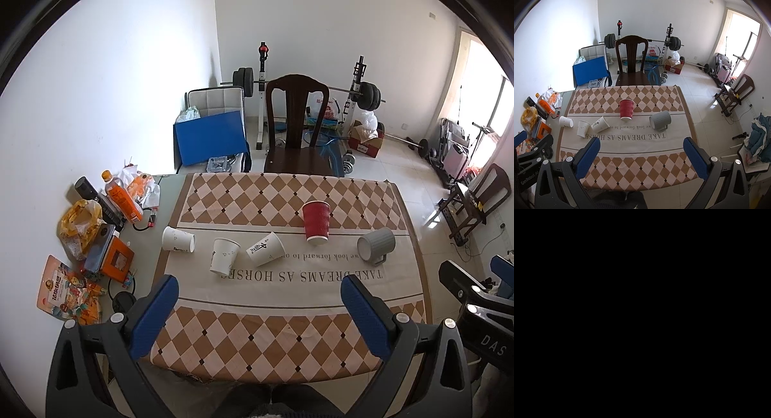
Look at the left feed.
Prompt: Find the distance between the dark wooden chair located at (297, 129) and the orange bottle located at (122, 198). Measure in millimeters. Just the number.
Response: 1168

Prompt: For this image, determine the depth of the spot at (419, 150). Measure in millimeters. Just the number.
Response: 2093

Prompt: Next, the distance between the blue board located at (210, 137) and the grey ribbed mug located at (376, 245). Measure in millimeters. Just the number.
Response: 1112

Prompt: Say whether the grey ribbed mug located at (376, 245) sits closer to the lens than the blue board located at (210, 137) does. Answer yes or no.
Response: Yes.

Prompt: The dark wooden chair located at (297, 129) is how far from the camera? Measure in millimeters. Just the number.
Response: 1264

